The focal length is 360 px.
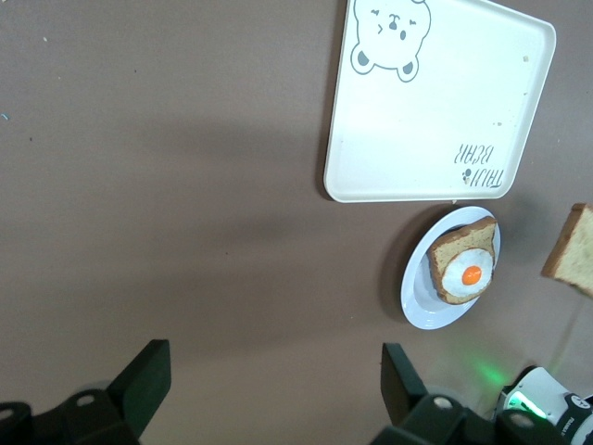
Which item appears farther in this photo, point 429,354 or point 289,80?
point 429,354

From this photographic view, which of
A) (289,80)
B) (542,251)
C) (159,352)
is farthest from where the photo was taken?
(542,251)

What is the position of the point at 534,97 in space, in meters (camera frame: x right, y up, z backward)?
(0.376, 0.206, -0.571)

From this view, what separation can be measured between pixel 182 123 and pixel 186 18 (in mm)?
94

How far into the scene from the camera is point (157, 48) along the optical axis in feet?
1.062

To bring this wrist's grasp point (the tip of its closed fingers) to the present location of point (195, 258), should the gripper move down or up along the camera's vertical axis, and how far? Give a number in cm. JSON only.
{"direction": "up", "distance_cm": 2.6}

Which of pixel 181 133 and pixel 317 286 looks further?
pixel 317 286

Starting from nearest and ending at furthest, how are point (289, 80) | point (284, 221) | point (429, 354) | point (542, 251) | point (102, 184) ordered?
point (102, 184)
point (289, 80)
point (284, 221)
point (429, 354)
point (542, 251)

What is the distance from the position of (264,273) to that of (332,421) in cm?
34.1

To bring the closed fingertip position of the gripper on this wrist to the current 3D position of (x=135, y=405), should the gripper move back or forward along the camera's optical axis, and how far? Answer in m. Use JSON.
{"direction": "back", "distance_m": 0.045}

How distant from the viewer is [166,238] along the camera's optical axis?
0.386 meters

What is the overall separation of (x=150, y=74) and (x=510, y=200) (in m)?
0.616

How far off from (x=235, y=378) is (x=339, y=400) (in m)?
0.216

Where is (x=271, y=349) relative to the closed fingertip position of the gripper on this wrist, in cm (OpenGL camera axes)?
(-2.8, -11.2, -34.2)

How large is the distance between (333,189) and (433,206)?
7.67 inches

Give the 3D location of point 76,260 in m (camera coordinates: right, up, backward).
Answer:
(-0.220, -0.033, -0.352)

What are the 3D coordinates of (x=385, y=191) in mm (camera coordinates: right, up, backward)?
(120, 49, -500)

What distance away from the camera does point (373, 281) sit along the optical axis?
1.819ft

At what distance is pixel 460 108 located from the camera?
511mm

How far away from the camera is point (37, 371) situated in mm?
370

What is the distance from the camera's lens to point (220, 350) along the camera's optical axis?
0.466 m

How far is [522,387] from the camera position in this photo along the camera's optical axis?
902 millimetres

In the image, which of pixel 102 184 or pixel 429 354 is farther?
pixel 429 354

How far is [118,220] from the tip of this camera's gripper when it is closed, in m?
0.267

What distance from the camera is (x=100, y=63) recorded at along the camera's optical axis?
0.308 metres

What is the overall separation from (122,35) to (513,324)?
0.900 m

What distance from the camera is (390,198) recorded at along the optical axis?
0.508 m
